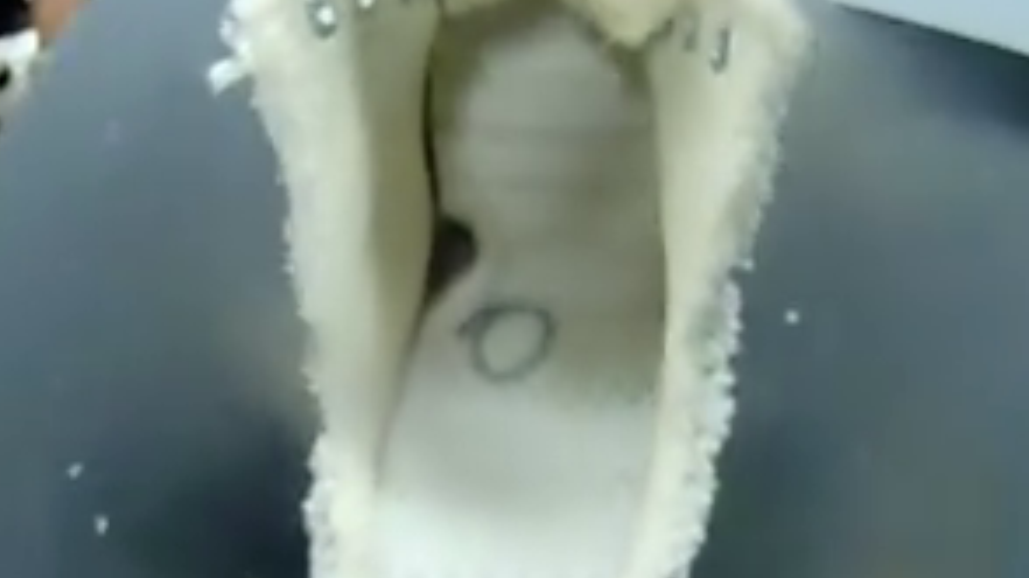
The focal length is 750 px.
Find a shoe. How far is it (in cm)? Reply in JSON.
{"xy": [470, 324], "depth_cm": 18.2}
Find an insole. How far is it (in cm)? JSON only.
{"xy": [519, 450], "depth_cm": 16.3}
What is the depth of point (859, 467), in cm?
18.2
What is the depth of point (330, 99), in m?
0.129
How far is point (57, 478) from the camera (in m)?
0.158
